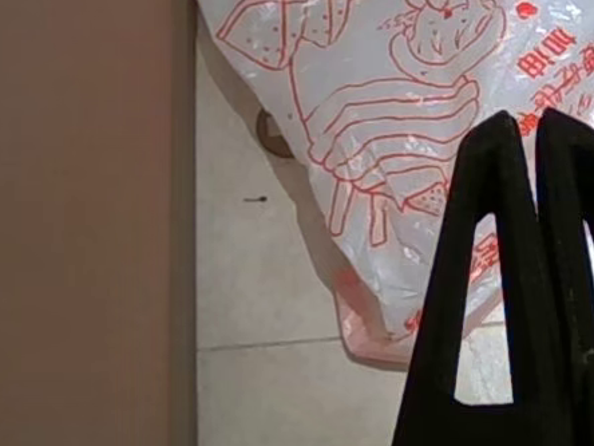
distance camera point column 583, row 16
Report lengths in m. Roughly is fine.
0.66
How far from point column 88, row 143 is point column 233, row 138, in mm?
264
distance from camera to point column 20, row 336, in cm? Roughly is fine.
46
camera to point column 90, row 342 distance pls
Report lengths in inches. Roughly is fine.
21
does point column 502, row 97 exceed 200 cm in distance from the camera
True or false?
False.
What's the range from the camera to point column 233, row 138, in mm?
817
